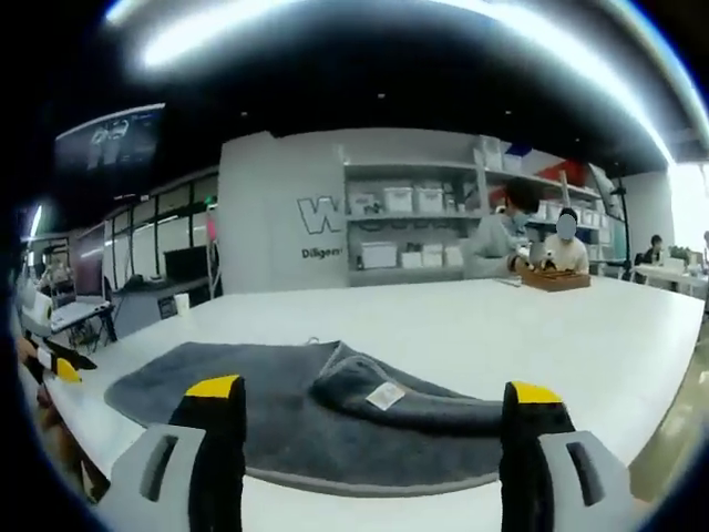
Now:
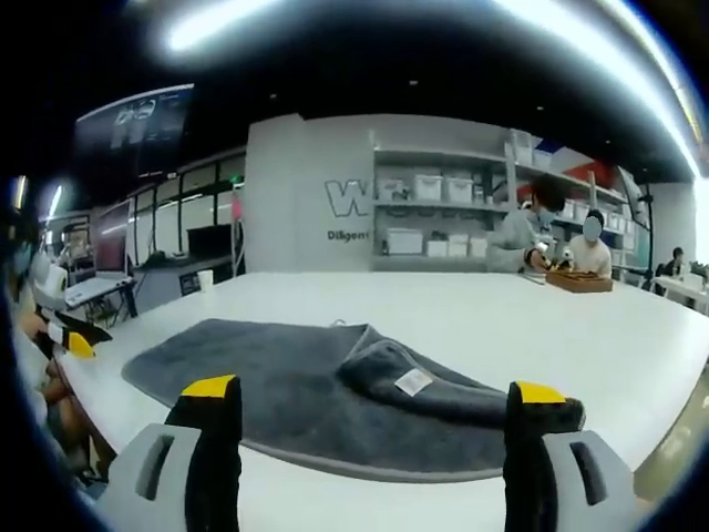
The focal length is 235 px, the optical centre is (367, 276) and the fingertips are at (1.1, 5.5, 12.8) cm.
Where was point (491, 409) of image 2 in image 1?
[468, 418]
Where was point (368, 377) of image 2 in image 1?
[339, 393]
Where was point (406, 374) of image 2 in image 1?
[377, 388]
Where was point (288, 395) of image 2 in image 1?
[263, 414]
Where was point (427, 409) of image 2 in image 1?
[401, 422]
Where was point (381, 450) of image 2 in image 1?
[355, 466]
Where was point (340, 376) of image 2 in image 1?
[313, 393]
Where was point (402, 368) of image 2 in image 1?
[374, 382]
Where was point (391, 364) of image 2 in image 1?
[362, 379]
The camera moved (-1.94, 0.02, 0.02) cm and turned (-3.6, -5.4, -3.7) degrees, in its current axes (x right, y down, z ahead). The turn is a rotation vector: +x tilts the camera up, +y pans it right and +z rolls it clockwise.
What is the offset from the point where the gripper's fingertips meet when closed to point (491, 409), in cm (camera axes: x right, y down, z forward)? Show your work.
Same point in image 1: (468, 418)
Lens distortion: too large to triangulate
Estimated depth ≈ 21.1 cm
Right of the camera ≈ 14.2 cm
Down from the camera ≈ 15.3 cm
From the fingertips = (right, down, depth) − fingertips = (14.2, 15.3, 21.1) − (1.1, 5.5, 12.8) = (13.1, 9.8, 8.3) cm
Between the fingers? no
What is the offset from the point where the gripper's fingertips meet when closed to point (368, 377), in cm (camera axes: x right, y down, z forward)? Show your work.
Same point in image 1: (339, 393)
Lens distortion: too large to triangulate
Estimated depth ≈ 28.4 cm
Right of the camera ≈ 0.0 cm
Down from the camera ≈ 13.0 cm
From the fingertips = (right, down, depth) − fingertips = (0.0, 13.0, 28.4) − (1.1, 5.5, 12.8) = (-1.1, 7.5, 15.6) cm
Between the fingers? no
